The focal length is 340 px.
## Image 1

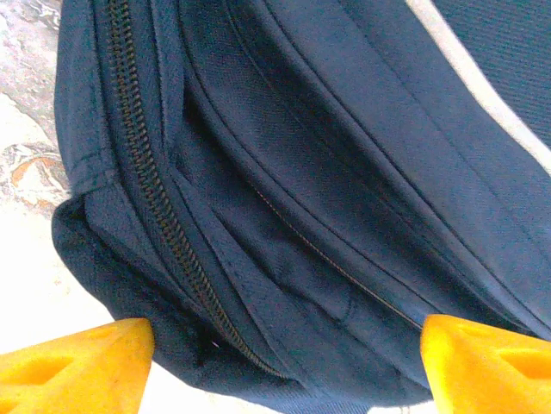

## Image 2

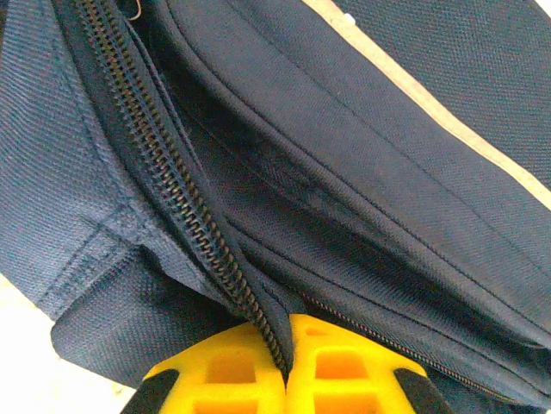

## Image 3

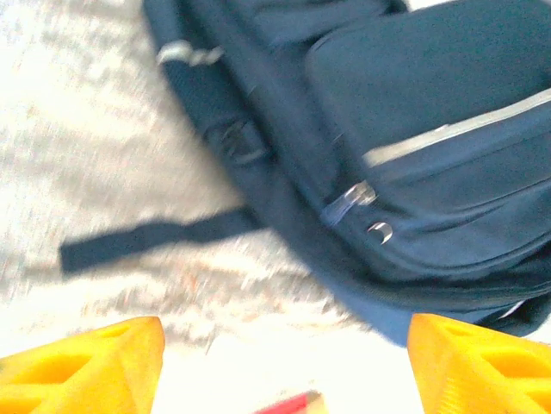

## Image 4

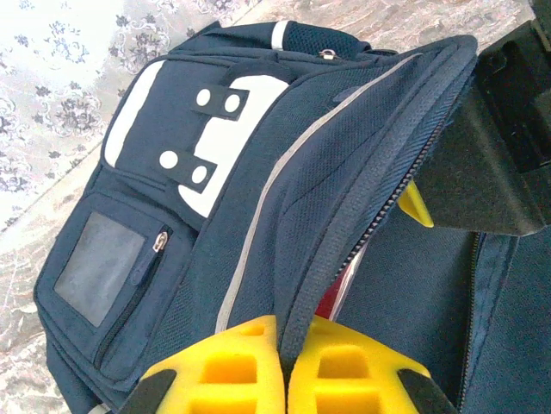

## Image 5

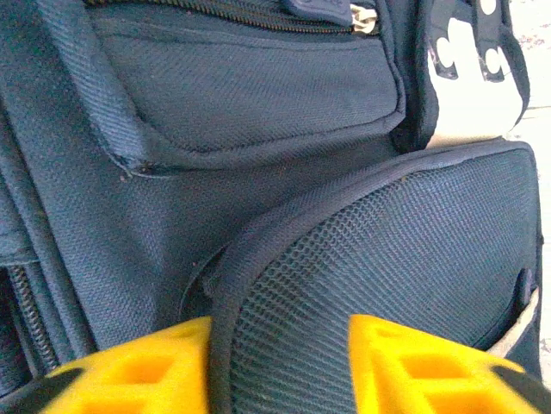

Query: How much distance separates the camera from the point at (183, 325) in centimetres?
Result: 8.3 cm.
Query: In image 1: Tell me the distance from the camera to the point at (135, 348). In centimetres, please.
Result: 8.4 cm.
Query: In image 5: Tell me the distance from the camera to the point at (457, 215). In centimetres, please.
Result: 14.5 cm.
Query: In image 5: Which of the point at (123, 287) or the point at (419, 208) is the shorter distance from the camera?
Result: The point at (123, 287).
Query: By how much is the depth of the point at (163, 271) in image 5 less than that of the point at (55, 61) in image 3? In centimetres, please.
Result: 19.8 cm.
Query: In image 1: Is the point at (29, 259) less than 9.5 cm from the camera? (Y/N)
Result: N.
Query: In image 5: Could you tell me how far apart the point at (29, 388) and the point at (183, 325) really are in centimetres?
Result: 3.2 cm.
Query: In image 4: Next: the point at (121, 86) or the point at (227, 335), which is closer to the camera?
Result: The point at (227, 335).
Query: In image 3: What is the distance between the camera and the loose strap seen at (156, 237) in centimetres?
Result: 26.4 cm.
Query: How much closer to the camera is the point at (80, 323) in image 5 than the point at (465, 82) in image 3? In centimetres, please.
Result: 13.9 cm.
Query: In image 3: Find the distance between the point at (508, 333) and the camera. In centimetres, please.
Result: 25.4 cm.
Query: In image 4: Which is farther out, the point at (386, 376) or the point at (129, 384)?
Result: The point at (129, 384).
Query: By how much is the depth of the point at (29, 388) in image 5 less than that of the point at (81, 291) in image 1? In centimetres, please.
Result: 7.2 cm.
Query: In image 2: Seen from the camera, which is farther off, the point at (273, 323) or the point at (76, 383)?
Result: The point at (76, 383).
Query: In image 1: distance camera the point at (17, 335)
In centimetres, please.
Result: 12.3 cm.
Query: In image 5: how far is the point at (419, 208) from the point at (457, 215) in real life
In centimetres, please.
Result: 3.1 cm.
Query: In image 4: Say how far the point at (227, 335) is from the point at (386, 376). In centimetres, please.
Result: 3.6 cm.
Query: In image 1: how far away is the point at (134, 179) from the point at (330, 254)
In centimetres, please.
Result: 7.3 cm.
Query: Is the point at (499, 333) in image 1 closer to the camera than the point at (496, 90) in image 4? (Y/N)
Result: Y.
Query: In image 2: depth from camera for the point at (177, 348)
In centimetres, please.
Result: 8.8 cm.
